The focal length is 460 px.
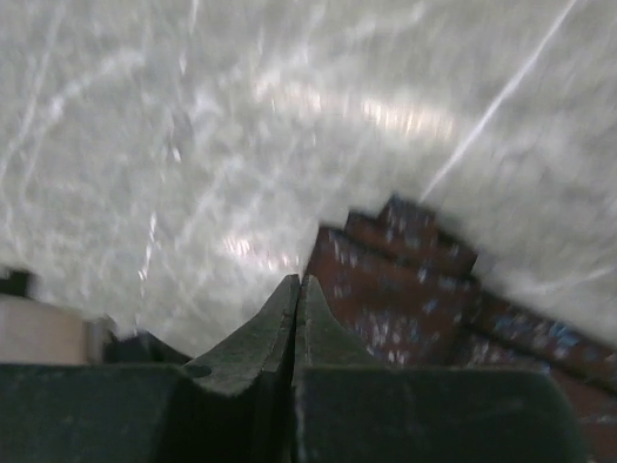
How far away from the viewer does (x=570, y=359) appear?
0.661 ft

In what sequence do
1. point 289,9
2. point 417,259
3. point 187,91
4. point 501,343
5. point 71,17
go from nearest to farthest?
1. point 417,259
2. point 501,343
3. point 289,9
4. point 187,91
5. point 71,17

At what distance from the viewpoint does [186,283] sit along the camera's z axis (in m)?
0.302

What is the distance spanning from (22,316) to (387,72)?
7.46 inches

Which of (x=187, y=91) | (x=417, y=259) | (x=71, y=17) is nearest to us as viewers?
(x=417, y=259)

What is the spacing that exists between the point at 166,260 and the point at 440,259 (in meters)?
0.192

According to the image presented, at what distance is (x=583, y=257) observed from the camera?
0.200m

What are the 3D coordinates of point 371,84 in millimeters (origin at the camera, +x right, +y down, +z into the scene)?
(33, -76, 236)

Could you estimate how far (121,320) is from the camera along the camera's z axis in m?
0.331

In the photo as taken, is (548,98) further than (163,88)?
No

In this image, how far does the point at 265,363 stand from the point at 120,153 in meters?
0.279

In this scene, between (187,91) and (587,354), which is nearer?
(587,354)

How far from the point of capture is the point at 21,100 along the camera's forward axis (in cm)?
36.2

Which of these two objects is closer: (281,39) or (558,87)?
(558,87)

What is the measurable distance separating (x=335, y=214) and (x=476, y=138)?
0.267ft

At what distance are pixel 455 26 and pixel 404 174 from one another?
73mm

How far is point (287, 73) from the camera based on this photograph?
257 mm

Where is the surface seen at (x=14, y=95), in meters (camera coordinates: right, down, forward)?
(-0.232, -0.107, 0.365)

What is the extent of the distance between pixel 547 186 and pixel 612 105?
4.2cm

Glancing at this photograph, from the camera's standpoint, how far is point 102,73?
1.052 ft

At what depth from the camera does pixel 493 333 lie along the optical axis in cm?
21.5

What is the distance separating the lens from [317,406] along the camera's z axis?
3.3cm

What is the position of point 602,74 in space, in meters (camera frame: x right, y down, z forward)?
(0.124, -0.066, 0.191)
